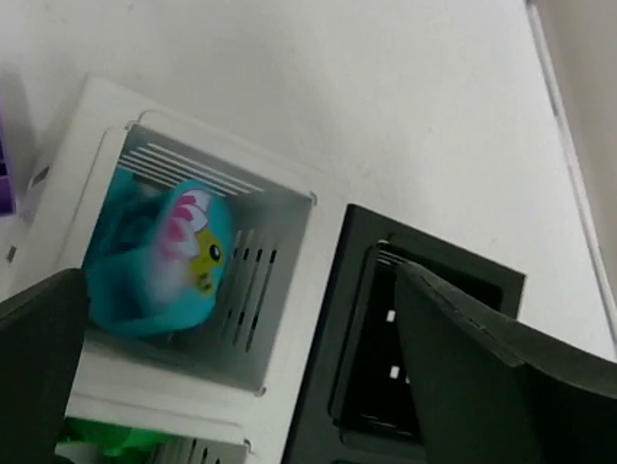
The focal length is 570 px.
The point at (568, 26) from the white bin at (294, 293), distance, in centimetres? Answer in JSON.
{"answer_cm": 40.6}
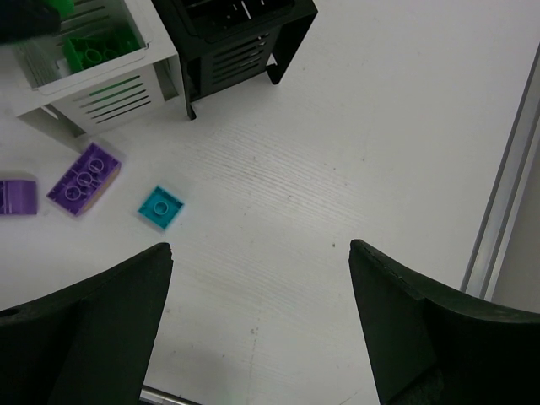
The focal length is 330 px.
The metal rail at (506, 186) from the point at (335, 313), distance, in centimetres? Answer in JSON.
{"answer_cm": 28.6}
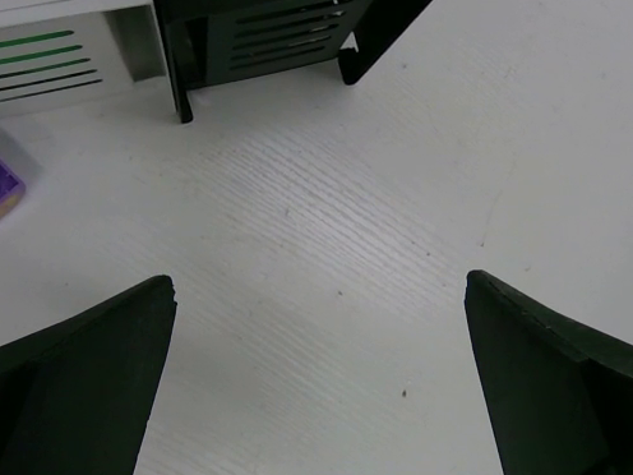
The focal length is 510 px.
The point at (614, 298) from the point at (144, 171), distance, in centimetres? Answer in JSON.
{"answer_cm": 31.8}
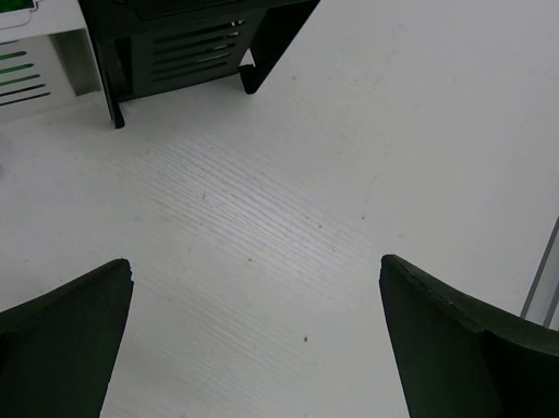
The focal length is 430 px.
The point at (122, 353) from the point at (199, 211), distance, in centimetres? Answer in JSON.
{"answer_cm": 10.8}
